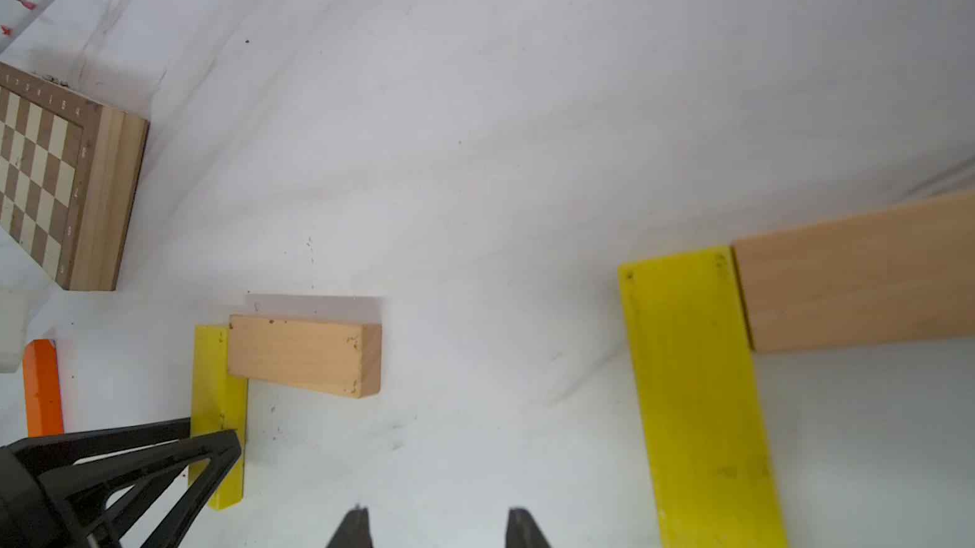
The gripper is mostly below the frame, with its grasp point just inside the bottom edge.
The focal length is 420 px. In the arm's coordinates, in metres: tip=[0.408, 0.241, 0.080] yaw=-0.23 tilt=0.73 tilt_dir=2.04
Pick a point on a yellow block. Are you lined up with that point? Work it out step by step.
Yellow block: at (220, 391)
Going straight down, the gripper lands at: (526, 463)
Error right in the picture ≈ -0.156 m
Error up in the picture ≈ 0.016 m
Picture right, in the arm's axes = (cos(yaw), sin(yaw)) = (cos(-0.23), sin(-0.23)) = (0.974, -0.228)
Picture up, in the arm's axes = (-sin(yaw), cos(yaw)) = (0.228, 0.974)
Move = error right × picture right + error up × picture up = -0.156 × (0.974, -0.228) + 0.016 × (0.228, 0.974) = (-0.148, 0.051) m
Goal = tip + move = (0.408, 0.241) + (-0.148, 0.051) = (0.260, 0.292) m
Length of the move = √((-0.148)² + 0.051²) = 0.157 m
Lined up (within 0.02 m)? 0.157 ≥ 0.02, so no
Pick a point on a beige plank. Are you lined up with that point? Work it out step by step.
Beige plank: at (869, 292)
Going straight down, the gripper lands at: (526, 463)
Error right in the picture ≈ 0.088 m
Error up in the picture ≈ 0.053 m
Picture right, in the arm's axes = (cos(yaw), sin(yaw)) = (cos(-0.23), sin(-0.23)) = (0.974, -0.228)
Picture up, in the arm's axes = (-sin(yaw), cos(yaw)) = (0.228, 0.974)
Move = error right × picture right + error up × picture up = 0.088 × (0.974, -0.228) + 0.053 × (0.228, 0.974) = (0.098, 0.032) m
Goal = tip + move = (0.408, 0.241) + (0.098, 0.032) = (0.506, 0.273) m
Length of the move = √(0.098² + 0.032²) = 0.103 m
Lined up (within 0.02 m)? 0.103 ≥ 0.02, so no
